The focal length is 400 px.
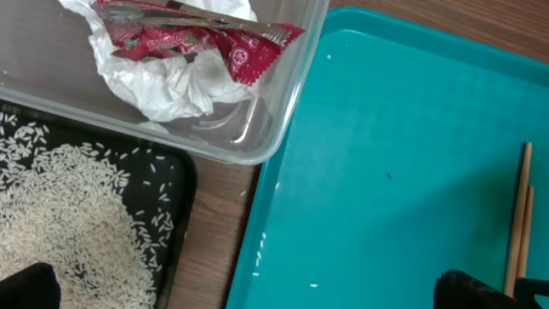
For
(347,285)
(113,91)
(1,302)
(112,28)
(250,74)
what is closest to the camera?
(1,302)

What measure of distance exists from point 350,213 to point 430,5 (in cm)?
19.2

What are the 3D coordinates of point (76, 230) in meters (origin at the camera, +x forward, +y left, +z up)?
(0.294, 0.152, -0.059)

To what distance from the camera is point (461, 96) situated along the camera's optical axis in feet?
1.142

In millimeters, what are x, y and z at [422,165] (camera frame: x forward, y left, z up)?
(343, -125, -9)

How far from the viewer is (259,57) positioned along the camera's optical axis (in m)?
0.211

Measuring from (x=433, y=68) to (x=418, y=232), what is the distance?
14.0cm

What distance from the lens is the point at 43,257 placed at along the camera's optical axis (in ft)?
0.951

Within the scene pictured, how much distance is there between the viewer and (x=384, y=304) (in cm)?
34.0

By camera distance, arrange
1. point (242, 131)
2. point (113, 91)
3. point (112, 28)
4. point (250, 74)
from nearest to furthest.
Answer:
point (250, 74)
point (112, 28)
point (113, 91)
point (242, 131)

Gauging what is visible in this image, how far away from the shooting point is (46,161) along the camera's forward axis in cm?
28.9

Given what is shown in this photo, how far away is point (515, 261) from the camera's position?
0.357 m

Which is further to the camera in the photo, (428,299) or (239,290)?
(428,299)

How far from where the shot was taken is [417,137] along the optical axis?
34.2cm

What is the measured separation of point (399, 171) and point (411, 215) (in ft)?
0.127

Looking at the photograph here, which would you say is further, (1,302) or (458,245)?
(458,245)

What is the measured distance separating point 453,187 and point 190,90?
0.237m

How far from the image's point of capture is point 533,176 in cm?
36.2

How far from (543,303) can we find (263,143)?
310 mm

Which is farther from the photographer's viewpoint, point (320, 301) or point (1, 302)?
point (320, 301)

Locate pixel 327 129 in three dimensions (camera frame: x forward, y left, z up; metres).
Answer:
(0.329, -0.043, 0.021)

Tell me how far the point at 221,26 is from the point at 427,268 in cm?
26.7

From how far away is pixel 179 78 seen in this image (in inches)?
10.93
